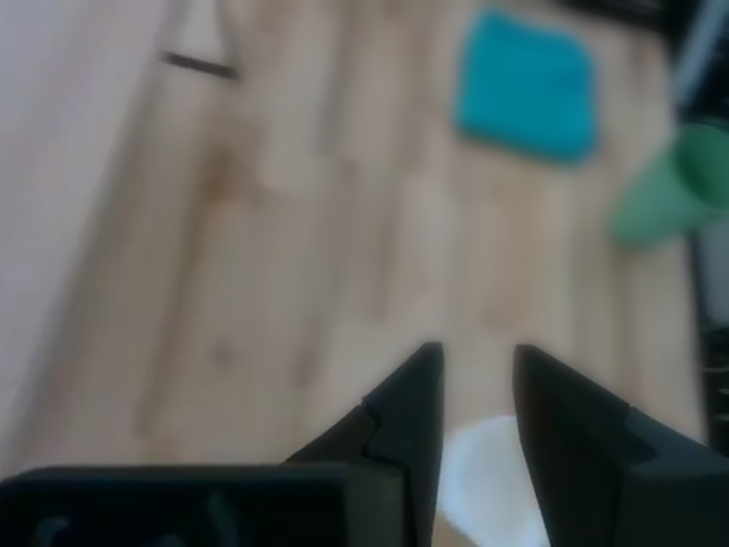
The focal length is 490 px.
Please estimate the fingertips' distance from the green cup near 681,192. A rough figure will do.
Approximately 17 inches.
